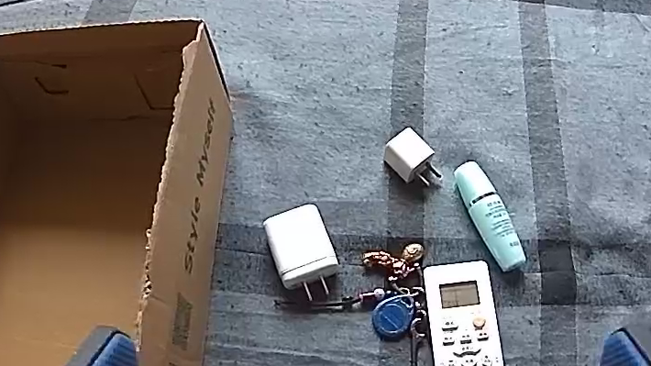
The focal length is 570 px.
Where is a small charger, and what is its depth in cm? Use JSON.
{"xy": [410, 158], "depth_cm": 43.0}
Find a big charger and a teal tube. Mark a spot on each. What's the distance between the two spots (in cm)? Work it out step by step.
Big charger: pixel (300, 245), depth ≈ 39.6 cm
Teal tube: pixel (488, 216), depth ≈ 40.8 cm
Offset across the image ≈ 13.7 cm
Depth offset = 40.8 - 39.6 = 1.2 cm
Distance = √(offset across the image² + depth offset²) = √(13.7² + 1.2²) = 13.8 cm
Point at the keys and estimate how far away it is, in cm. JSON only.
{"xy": [396, 293], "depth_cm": 40.1}
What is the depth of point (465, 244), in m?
0.419
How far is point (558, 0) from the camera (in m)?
0.530
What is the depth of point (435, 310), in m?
0.386
